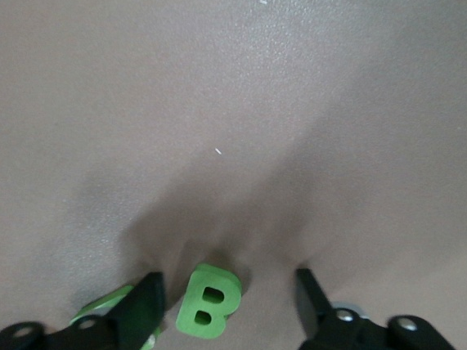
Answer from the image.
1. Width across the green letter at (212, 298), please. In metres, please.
0.023
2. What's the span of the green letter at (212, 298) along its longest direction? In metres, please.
0.033
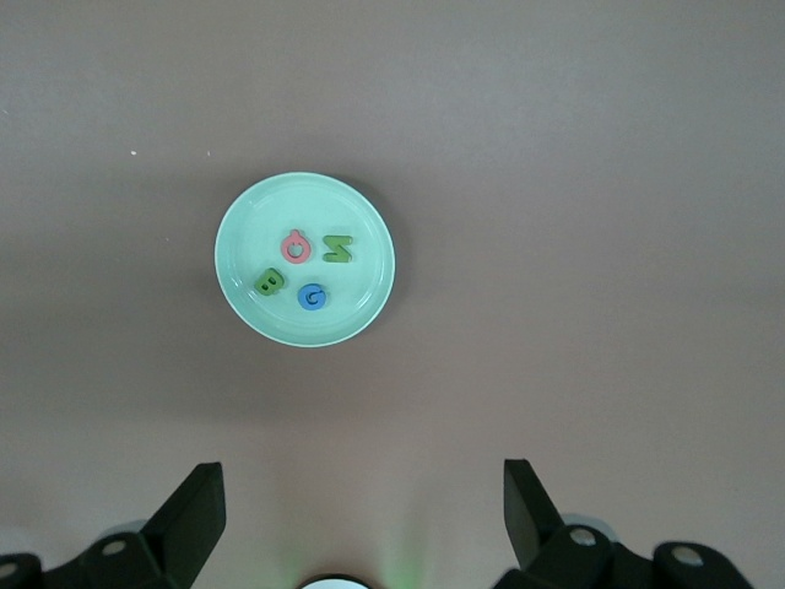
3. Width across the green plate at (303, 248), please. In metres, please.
0.197
